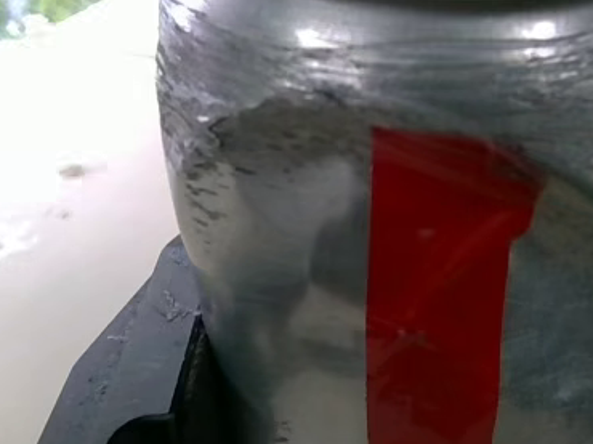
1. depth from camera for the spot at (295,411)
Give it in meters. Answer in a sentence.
Measured from the camera, the spot at (295,411) is 0.065 meters away.
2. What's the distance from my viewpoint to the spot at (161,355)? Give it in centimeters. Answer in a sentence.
In this image, the depth of the spot at (161,355) is roughly 6.6 centimeters.
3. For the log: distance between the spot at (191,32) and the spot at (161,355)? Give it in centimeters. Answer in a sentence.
The direct distance between the spot at (191,32) and the spot at (161,355) works out to 3.2 centimeters.
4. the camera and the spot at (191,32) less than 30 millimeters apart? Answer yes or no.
no
